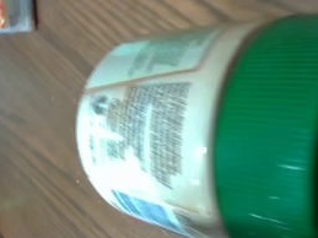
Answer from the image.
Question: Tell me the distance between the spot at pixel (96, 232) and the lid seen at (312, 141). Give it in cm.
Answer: 22.9 centimeters

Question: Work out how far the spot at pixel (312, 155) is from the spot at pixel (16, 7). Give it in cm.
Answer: 23.4 centimeters

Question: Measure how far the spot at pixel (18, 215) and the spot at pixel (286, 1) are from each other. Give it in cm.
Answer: 33.6 centimeters

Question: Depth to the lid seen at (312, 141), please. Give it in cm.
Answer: 6.8 centimeters

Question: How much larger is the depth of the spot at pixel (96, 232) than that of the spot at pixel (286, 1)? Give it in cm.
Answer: 13.8 centimeters

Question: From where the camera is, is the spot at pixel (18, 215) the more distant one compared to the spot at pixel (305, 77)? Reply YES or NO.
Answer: YES

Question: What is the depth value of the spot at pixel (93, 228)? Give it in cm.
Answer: 27.5 centimeters

